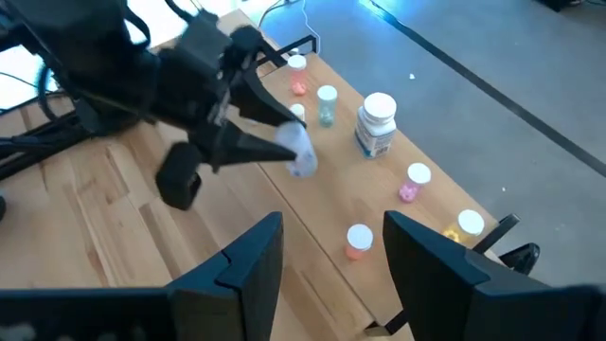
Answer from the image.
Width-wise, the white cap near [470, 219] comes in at 0.026m.
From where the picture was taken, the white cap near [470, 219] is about 0.323m away.
